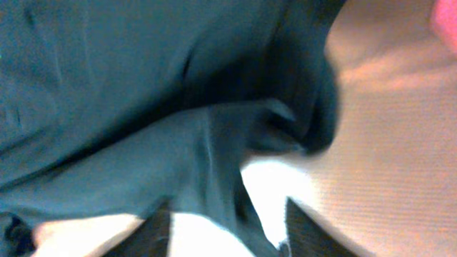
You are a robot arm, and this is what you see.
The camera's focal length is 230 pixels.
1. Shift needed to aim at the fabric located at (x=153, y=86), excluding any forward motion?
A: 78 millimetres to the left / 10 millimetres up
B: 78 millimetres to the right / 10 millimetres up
A: 78 millimetres to the left / 10 millimetres up
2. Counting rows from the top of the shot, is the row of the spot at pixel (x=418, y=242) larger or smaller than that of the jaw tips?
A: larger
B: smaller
A: larger
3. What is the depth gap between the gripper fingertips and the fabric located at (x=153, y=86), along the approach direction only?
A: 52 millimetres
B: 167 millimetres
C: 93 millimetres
B: 167 millimetres
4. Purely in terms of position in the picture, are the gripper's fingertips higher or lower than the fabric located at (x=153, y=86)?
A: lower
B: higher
A: lower
